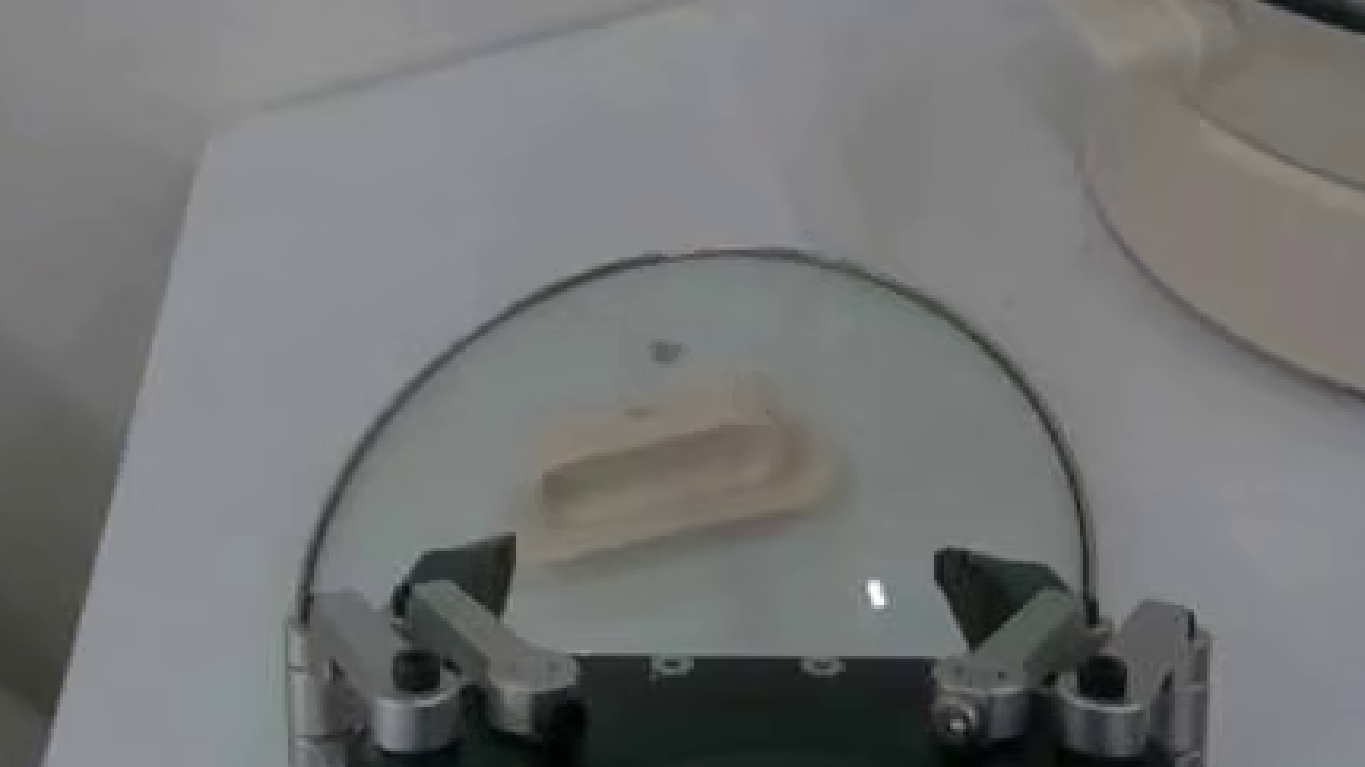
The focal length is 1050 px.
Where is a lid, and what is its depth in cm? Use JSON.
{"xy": [840, 426], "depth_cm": 38.4}
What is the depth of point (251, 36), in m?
0.584
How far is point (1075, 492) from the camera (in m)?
0.352
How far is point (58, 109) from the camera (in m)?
0.586
